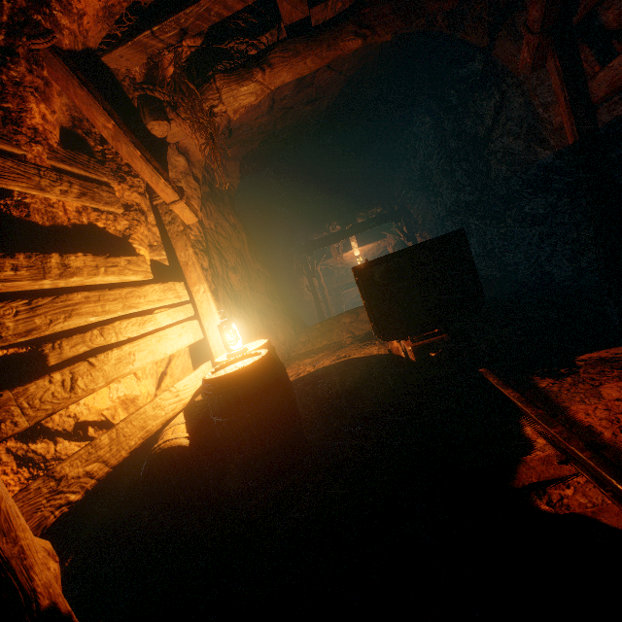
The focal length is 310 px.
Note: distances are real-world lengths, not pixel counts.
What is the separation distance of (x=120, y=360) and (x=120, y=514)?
4.51 feet

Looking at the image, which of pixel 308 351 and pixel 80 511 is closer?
pixel 80 511

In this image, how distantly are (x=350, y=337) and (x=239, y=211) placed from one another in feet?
15.8

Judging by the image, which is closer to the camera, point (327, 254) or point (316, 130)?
point (316, 130)

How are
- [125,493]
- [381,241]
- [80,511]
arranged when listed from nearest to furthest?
[80,511]
[125,493]
[381,241]

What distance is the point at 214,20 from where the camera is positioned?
9.72ft

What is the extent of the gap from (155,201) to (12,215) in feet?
4.93

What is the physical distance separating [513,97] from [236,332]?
16.9 ft

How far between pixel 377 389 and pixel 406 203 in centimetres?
894

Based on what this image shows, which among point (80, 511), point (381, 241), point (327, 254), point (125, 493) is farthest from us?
point (381, 241)

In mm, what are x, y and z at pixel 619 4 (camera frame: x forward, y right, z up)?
(2561, 2541, 2525)

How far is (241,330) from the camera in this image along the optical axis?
6047 mm

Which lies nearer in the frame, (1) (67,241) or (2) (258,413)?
(2) (258,413)

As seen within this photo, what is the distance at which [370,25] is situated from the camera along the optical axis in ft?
10.2

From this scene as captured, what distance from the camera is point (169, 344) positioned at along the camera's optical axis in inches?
124

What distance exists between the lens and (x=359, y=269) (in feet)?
9.41

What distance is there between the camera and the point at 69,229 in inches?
104

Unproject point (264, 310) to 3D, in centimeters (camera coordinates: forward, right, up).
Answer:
(704, -105, 1)

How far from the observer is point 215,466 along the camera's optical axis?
8.23 ft

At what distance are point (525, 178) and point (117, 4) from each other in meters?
5.73

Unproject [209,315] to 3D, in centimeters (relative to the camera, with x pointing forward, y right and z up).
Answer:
(371, -121, -5)

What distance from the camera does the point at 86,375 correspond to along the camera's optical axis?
7.18 ft

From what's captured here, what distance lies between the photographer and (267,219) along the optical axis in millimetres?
9836
